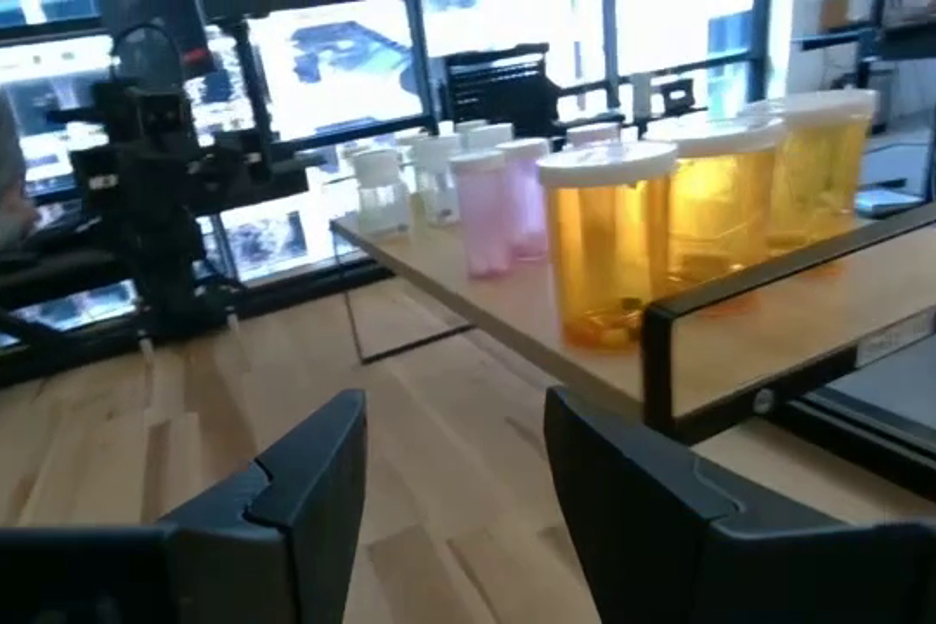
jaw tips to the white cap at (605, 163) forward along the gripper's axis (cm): 8.7
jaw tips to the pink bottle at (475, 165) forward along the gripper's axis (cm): 18.1
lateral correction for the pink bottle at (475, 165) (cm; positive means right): +1.9
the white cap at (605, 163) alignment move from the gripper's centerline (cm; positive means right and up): +5.0, +3.8
